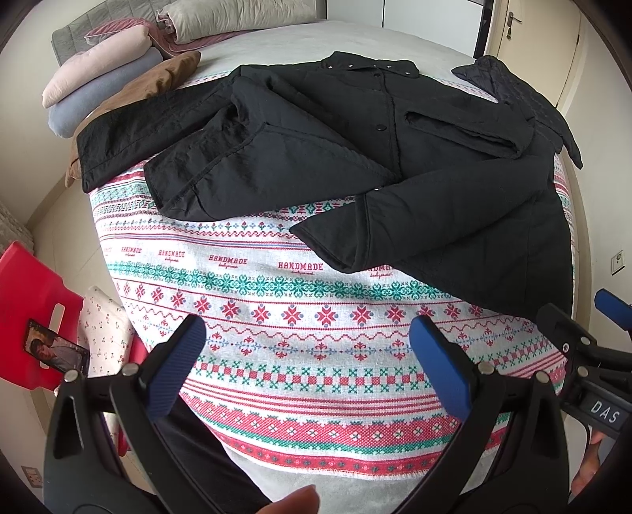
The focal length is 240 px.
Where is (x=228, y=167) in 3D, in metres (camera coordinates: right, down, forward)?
(-0.084, -0.089, 0.241)

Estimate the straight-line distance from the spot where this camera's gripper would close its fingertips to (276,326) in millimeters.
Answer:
75

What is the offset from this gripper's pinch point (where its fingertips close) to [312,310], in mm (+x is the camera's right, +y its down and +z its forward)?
(5, 14, 66)

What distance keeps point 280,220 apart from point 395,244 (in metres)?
0.12

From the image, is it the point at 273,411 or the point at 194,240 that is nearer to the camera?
the point at 273,411

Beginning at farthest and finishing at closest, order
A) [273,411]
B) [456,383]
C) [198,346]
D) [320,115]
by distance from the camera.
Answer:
[320,115] → [273,411] → [198,346] → [456,383]

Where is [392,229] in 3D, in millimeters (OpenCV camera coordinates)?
(74, -19, 203)

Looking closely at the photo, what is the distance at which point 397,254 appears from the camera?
0.20m

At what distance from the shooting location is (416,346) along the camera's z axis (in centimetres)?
10.0

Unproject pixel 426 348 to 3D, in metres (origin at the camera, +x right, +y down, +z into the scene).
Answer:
(0.052, 0.043, 0.091)

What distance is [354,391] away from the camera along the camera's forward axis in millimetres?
154

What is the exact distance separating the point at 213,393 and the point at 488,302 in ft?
0.85

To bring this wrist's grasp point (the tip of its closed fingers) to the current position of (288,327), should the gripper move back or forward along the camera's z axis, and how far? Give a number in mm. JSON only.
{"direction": "forward", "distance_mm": 63}

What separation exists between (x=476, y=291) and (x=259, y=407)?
21.4 cm

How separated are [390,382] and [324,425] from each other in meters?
0.06

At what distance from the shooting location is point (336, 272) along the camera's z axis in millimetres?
216

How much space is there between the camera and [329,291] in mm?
204

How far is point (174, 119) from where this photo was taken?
1.089ft

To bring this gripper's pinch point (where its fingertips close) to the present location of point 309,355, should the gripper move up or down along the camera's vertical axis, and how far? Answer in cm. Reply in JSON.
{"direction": "down", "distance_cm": 4.6}

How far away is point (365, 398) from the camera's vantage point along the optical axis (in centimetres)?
15.0

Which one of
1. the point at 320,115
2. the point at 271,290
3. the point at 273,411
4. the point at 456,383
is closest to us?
the point at 456,383

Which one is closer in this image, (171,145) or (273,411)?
(273,411)

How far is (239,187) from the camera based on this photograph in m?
0.23

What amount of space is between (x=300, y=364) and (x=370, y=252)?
0.10 m

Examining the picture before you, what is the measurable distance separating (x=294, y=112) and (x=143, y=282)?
10.20 inches

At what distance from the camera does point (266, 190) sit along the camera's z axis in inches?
8.96
